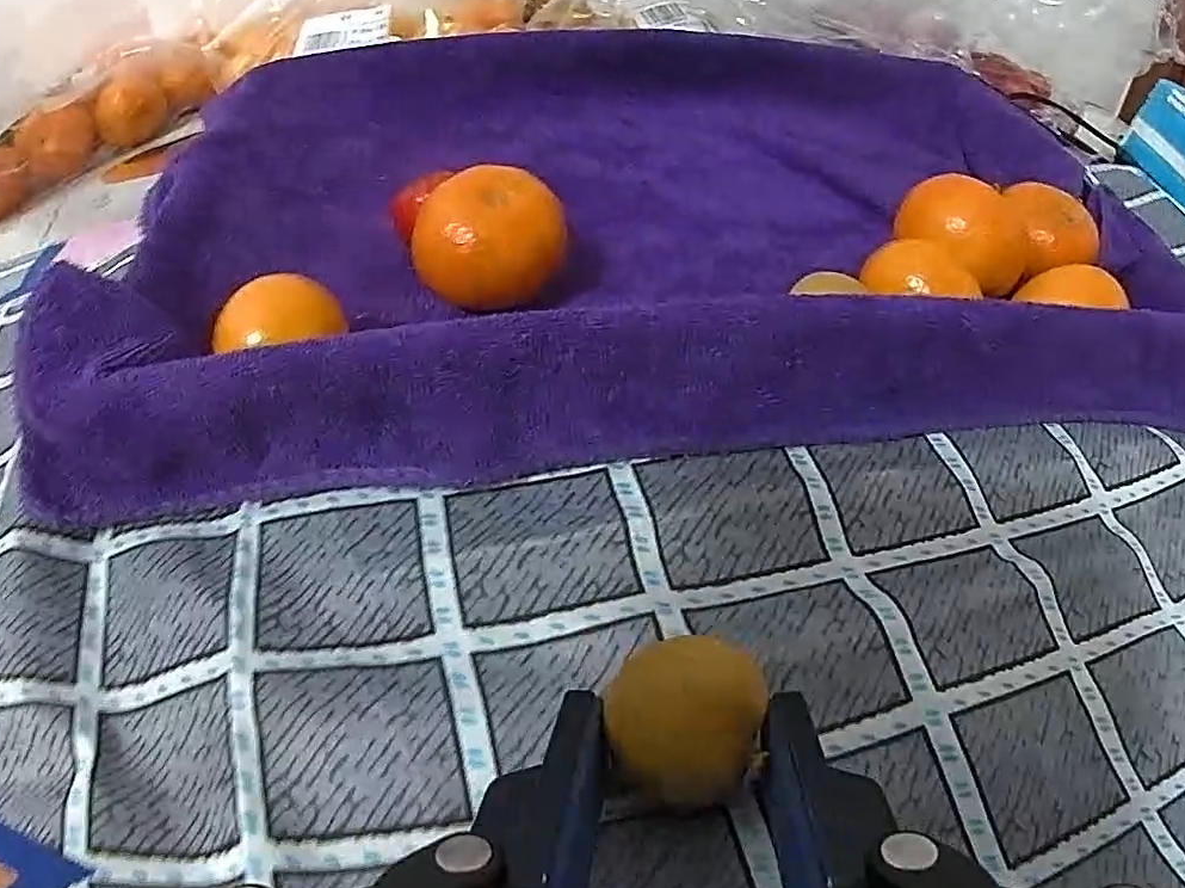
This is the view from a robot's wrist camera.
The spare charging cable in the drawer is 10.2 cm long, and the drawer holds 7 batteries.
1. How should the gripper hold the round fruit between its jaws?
Hold it gently but steadily so it doesn't get squashed or slip out.
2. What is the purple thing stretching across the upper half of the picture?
A fuzzy purple towel
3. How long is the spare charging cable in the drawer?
The spare charging cable is 10.2 cm long.
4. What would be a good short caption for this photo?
Gripper holding fruit near a purple towel
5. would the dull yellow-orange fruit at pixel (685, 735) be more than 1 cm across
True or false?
True.
